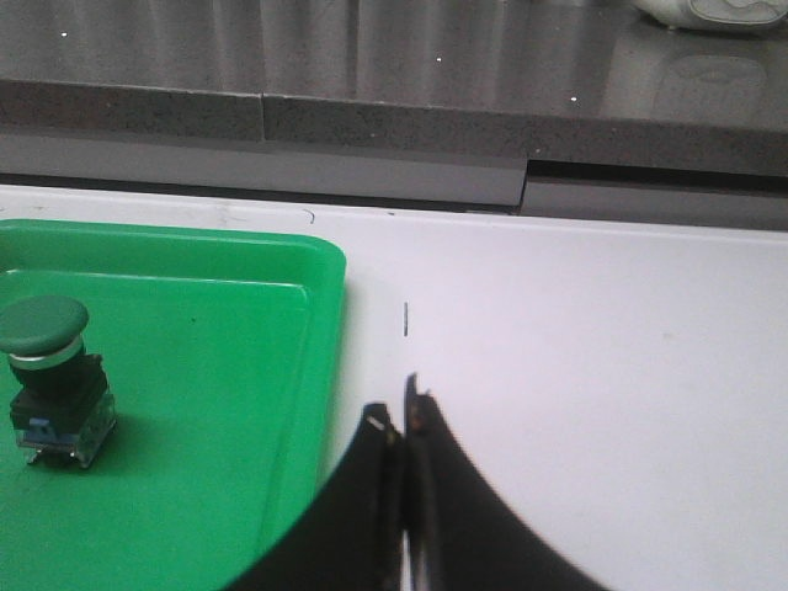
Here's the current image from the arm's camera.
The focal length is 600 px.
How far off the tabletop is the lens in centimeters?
about 24.1cm
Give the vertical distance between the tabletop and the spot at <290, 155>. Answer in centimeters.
about 4.1cm
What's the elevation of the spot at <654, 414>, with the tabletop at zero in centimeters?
about 0.0cm
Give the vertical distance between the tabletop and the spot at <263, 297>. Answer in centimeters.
about 0.0cm
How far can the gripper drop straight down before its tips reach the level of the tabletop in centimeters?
about 15.0cm
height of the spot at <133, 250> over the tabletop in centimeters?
about 2.1cm
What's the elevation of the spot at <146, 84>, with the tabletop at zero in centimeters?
about 9.4cm
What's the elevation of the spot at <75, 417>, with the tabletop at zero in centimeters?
about 3.7cm
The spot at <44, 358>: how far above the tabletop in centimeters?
about 6.9cm
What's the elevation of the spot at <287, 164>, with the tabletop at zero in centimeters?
about 3.2cm
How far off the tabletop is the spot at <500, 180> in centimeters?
about 2.9cm
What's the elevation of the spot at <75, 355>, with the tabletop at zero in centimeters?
about 6.4cm
